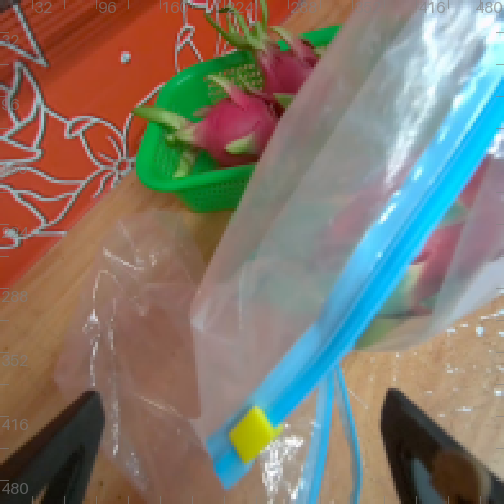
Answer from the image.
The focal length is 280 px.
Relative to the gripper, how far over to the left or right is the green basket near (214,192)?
left 3.0 cm
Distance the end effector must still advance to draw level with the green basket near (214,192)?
30.2 cm
